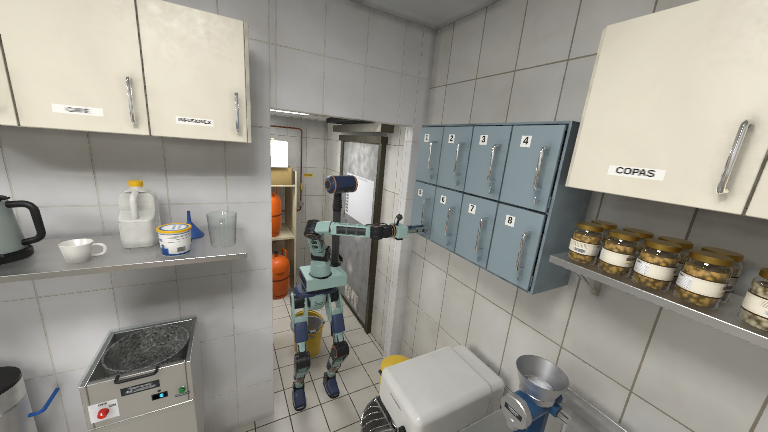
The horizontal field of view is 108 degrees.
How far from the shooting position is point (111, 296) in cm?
135.6

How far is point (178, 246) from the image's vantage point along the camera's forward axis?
113.4 centimetres

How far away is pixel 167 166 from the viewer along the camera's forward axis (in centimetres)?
133.2

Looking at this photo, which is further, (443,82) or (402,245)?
(402,245)

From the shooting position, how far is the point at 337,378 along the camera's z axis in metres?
2.30

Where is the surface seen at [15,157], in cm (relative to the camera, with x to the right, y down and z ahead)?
(-143.1, -22.7, 110.1)

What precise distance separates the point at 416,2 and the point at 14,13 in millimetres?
1505

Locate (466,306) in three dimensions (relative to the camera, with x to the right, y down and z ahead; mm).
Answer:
(490, 538, 1684)

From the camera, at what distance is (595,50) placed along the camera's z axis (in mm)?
1046

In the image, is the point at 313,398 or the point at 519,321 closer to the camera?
the point at 519,321

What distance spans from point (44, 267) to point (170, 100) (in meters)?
0.71

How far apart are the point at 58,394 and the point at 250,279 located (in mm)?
964

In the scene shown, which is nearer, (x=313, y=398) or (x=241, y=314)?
(x=241, y=314)

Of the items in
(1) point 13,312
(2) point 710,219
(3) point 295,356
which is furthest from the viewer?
(3) point 295,356

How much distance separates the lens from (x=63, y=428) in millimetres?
1400

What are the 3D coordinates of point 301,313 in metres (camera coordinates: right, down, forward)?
(-0.786, 0.929, 2.701)

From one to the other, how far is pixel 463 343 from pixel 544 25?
1677mm

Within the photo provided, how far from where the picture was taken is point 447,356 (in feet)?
4.97

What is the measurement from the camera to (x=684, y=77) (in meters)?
0.65

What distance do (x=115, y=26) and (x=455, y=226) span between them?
146.0 centimetres

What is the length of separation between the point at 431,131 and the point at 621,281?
1.03m

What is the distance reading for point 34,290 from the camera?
1.22m

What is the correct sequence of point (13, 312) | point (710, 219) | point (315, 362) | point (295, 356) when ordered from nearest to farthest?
point (710, 219) → point (13, 312) → point (295, 356) → point (315, 362)
